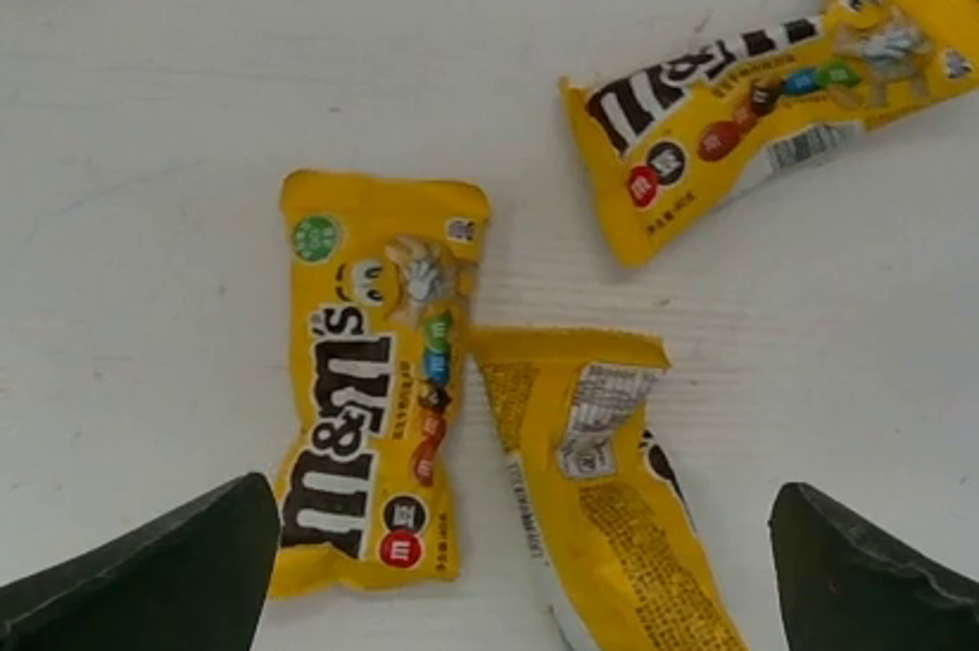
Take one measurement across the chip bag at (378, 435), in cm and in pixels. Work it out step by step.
True size: about 12.4 cm
Edge pixels: (375, 588), (385, 182)
Apparent size = sqrt((385 - 375)^2 + (588 - 182)^2) = 406 px
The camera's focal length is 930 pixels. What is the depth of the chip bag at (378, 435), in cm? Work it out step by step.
Distance from the camera = focal length * true size / apparent size = 930 * 12.4 / 406 = 28.4 cm
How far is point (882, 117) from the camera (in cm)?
27.9
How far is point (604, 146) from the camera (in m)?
0.279
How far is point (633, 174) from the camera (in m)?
0.274
